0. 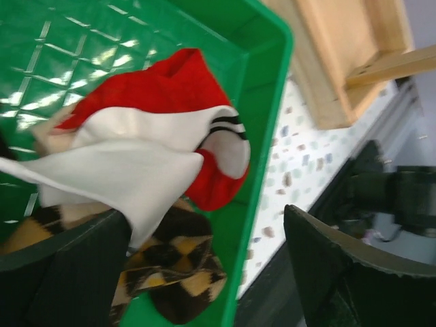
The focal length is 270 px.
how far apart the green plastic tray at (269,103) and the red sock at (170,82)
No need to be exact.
97 millimeters.

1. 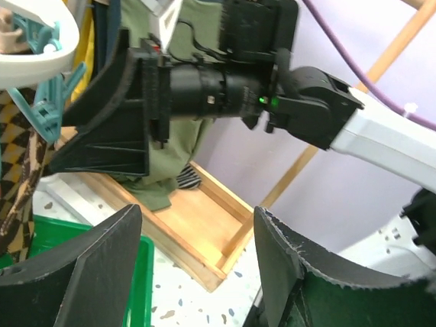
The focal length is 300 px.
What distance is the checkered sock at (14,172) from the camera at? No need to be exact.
348 millimeters.

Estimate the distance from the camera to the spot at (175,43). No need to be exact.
482 millimeters.

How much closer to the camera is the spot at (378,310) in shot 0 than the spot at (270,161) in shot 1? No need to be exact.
705 millimeters.

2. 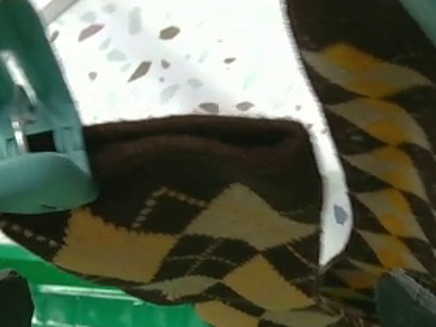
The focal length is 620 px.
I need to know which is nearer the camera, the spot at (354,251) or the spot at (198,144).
The spot at (198,144).

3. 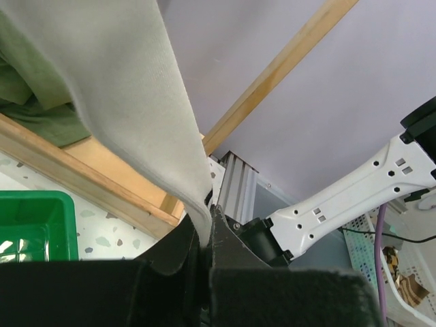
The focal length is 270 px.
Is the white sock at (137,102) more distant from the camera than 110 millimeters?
No.

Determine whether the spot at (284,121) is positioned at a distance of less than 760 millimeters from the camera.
Yes.

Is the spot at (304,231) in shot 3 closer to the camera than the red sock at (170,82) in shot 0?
No.

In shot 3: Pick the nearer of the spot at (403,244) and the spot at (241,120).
The spot at (241,120).

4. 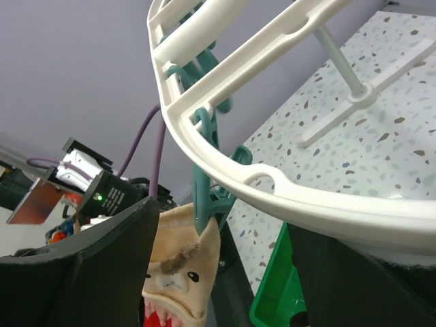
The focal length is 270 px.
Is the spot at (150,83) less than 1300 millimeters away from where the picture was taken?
Yes.

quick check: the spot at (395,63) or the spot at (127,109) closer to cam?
The spot at (395,63).

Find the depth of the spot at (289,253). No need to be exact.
535 millimeters.

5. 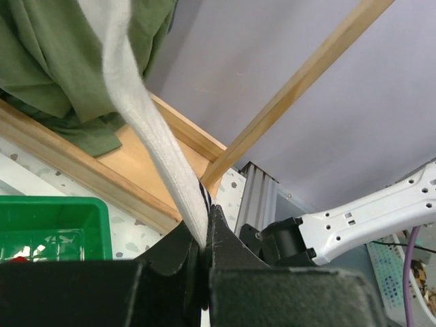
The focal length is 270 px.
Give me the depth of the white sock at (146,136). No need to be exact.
74 millimeters.

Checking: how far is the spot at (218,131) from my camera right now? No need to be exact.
657 millimeters.

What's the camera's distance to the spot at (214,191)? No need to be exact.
474 millimeters.

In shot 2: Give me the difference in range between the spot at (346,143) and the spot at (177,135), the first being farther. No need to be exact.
73 millimeters.

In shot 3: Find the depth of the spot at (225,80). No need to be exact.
562 millimeters.

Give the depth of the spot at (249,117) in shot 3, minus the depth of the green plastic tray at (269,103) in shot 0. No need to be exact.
346 millimeters.

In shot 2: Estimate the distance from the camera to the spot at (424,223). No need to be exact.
206 millimeters.

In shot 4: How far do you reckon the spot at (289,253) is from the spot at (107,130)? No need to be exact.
605 millimeters.

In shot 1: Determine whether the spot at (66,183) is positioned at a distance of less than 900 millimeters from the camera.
Yes.

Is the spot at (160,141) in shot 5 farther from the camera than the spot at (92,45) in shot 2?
No.

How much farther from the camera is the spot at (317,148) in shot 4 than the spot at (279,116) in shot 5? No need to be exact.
293 millimeters.

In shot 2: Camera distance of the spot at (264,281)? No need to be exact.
199 millimeters.

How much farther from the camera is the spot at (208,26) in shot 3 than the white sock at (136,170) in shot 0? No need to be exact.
337 millimeters.

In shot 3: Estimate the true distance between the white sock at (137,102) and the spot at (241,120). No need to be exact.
307 millimeters.

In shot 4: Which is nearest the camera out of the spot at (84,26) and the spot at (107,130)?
The spot at (84,26).

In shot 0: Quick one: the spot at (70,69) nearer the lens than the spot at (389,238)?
Yes.

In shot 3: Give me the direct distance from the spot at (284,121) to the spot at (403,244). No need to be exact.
587 millimeters.

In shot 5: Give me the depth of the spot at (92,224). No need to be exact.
336 millimeters.

